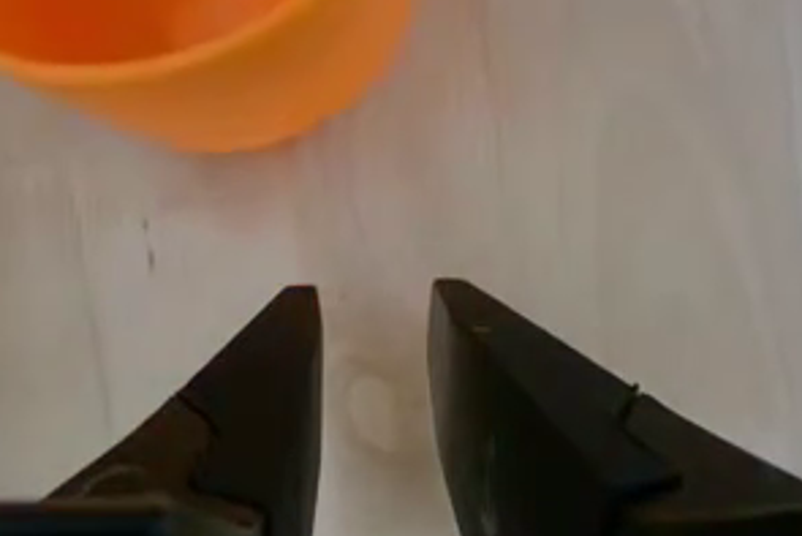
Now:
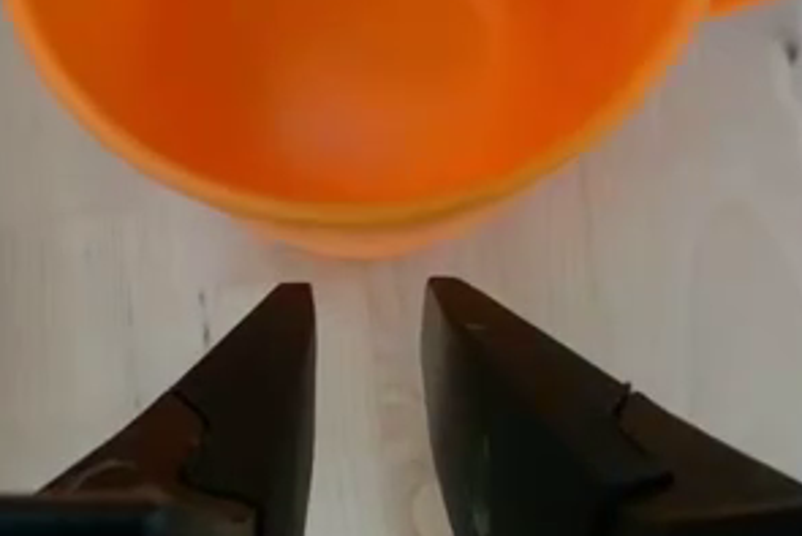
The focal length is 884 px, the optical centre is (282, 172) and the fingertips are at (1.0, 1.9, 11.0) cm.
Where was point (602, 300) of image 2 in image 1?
[509, 183]
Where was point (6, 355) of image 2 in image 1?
out of view
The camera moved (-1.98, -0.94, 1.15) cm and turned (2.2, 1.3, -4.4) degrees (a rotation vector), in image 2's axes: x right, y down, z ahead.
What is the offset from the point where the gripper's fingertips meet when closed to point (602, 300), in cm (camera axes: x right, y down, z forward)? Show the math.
Match in image 1: (509, 183)
Lens distortion: small
Without the rotation = (509, 183) rotated by (-2.2, -1.3, 4.4) degrees = (485, 233)
Shift in x = 485 − 602 = -117 px
Pixels from centre = 485 − 282 = 203 px
Depth = (focal length × move right − pixels from centre × move ahead) / shift = (884 × (-1.98) − 203 × 1.15) / (-117) = (-1750.32 − 233.45) / (-117) = -1983.77 / (-117) = 17.0 cm
Right of the camera = (x − centre x) × depth / focal length = (602 − 282) × 17.0 / 884 = 6.2 cm
Down from the camera = (y − centre y) × depth / focal length = (300 − 172) × 17.0 / 884 = 2.5 cm
Offset = (right, down, depth) − fingertips = (6.2, 2.5, 17.0) − (1.0, 1.9, 11.0) = (5.2, 0.6, 6.0) cm
Between the fingers? no
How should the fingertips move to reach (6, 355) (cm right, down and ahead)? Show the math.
Match in image 1: out of view, so can't triangulate
Depth ≈ 19.1 cm
Right of the camera = (x − centre x) × depth / focal length = (6 − 282) × 19.1 / 884 = -6.0 cm
Down from the camera = (y − centre y) × depth / focal length = (355 − 172) × 19.1 / 884 = 4.0 cm
Offset = (right, down, depth) − fingertips = (-6.0, 4.0, 19.1) − (1.0, 1.9, 11.0) = (-7.0, 2.1, 8.1) cm
Between the fingers? no
